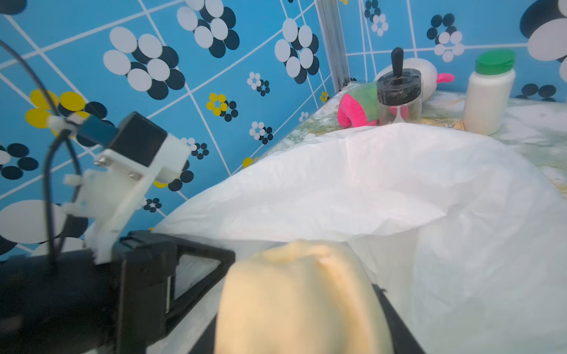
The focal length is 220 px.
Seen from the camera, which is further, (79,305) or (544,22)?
(544,22)

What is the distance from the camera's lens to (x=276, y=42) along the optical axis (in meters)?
0.53

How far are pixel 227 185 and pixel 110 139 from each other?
0.12 metres

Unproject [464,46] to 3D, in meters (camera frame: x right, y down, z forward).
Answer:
(0.346, -0.234, 0.398)

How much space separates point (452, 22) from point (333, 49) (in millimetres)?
290

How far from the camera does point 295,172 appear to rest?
249mm

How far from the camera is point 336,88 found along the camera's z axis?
68.1 cm

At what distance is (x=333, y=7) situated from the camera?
54.8cm

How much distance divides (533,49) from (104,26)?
2.258 ft

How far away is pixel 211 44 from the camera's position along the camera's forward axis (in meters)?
0.45

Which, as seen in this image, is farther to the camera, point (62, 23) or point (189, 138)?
point (189, 138)

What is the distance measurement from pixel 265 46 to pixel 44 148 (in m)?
0.45

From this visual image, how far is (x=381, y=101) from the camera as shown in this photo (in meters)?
0.33

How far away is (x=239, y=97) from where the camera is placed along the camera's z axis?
0.53 m

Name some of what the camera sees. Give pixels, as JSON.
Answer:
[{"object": "cream fruit", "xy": [303, 305]}]

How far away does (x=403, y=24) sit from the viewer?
17.93 inches

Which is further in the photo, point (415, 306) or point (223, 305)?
point (415, 306)

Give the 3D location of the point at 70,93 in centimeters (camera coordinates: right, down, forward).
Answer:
(-33.7, -12.3, 36.3)
